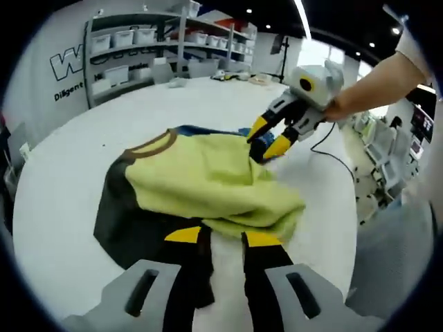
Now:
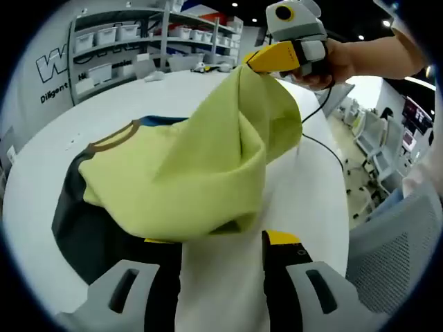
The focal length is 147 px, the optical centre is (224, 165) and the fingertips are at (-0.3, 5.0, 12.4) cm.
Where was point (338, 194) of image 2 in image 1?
[349, 204]
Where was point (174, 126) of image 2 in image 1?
[211, 137]
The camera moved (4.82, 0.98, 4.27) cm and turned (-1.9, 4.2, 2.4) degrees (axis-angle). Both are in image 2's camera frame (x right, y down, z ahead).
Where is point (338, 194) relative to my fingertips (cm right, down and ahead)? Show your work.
Same point in image 1: (349, 204)
Lens distortion: too large to triangulate
Depth by eye ~ 20.0 cm
Right of the camera ~ 20.4 cm
Down from the camera ~ 5.2 cm
From the fingertips = (right, down, depth) - fingertips = (20.4, 5.2, 20.0) - (-0.3, 5.0, 12.4) = (20.7, 0.2, 7.6) cm
If I closed now, would that point be between the fingertips? no
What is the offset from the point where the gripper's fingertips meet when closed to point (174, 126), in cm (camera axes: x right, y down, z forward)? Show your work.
Same point in image 1: (211, 137)
Lens distortion: too large to triangulate
Depth by eye ~ 27.6 cm
Right of the camera ~ -10.1 cm
Down from the camera ~ -7.8 cm
From the fingertips = (right, down, depth) - fingertips = (-10.1, -7.8, 27.6) - (-0.3, 5.0, 12.4) = (-9.8, -12.8, 15.2) cm
If I closed now, would that point be between the fingertips? no
